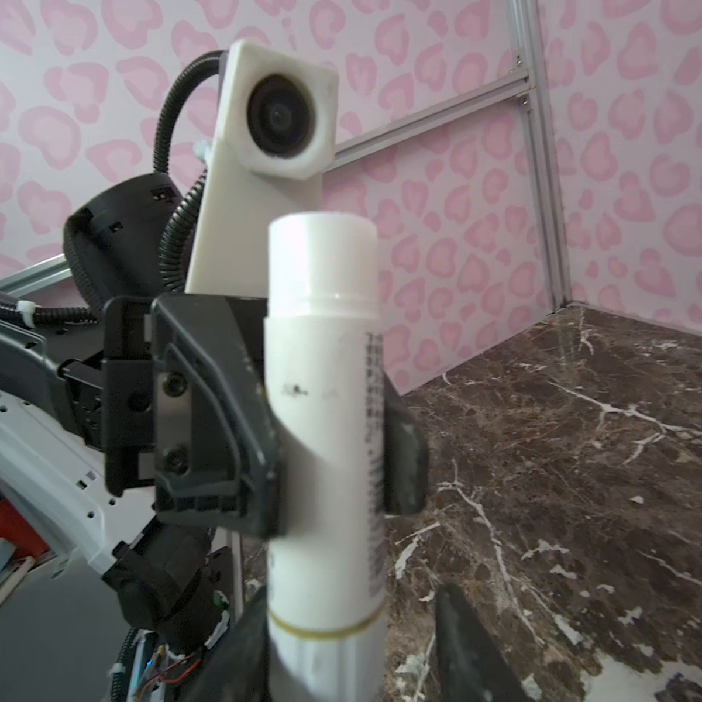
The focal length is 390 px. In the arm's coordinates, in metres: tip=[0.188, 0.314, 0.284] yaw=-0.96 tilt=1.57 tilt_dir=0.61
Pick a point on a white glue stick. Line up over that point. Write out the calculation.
White glue stick: pixel (321, 323)
Where the gripper would land: (350, 577)
Offset right in the picture ~ 0.015 m, after correcting for the viewing angle (in raw pixels, the point is left of the landing spot)
Offset up in the picture ~ 0.006 m
Picture right, in the arm's axes = (cos(yaw), sin(yaw)) = (cos(-0.96), sin(-0.96)) = (0.574, -0.819)
Picture up, in the arm's axes = (-sin(yaw), cos(yaw)) = (0.819, 0.574)
Move = offset right * picture right + offset up * picture up = 0.015 * (0.574, -0.819) + 0.006 * (0.819, 0.574) = (0.014, -0.009) m
Target = tip + move = (0.188, 0.314) + (0.014, -0.009) = (0.202, 0.305) m
Distance to move = sqrt(0.014**2 + (-0.009)**2) = 0.017 m
Lined up before the move (within 0.02 m)? 0.017 < 0.02, so yes
